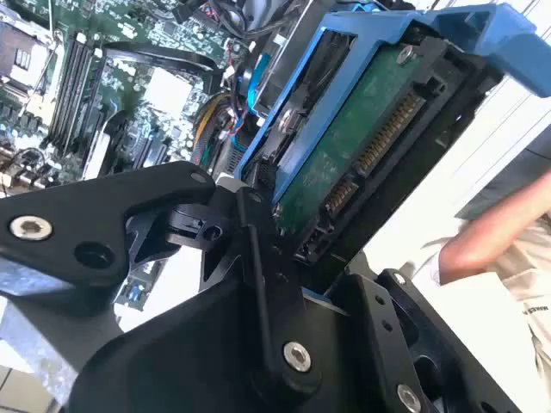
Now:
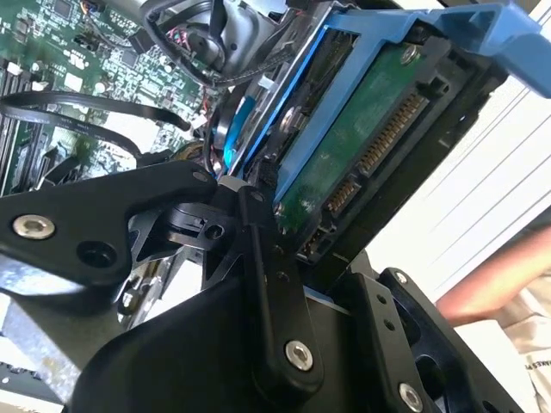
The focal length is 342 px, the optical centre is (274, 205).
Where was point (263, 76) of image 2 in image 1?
[278, 34]
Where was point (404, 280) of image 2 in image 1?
on the gripper
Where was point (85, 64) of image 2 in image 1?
[134, 34]
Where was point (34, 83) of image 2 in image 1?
[96, 49]
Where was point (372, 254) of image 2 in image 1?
hidden
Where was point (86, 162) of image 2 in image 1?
[131, 117]
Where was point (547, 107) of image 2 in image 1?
hidden
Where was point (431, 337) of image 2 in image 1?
on the gripper
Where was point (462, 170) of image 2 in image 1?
hidden
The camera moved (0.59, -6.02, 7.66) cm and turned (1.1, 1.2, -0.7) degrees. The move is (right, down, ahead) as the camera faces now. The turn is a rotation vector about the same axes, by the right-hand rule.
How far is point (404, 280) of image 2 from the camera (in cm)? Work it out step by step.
Match in image 1: it moves with the camera, so can't triangulate
Depth ~ 11.6 cm
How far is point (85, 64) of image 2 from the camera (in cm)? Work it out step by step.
Match in image 1: (134, 34)
Lens distortion: small
Corrected for the turn = (134, 34) rotated by (-1.1, -1.2, 0.7) degrees = (129, 39)
Disparity in x = 129 - 85 = 44 px
Pixels from centre = 129 - 274 = -145 px
Depth = (focal length * move right - pixels from centre * move ahead) / disparity = (342 * 0.59 - (-145) * 7.66) / 44 = (201.78 - (-1110.7)) / 44 = 1312.48 / 44 = 29.8 cm
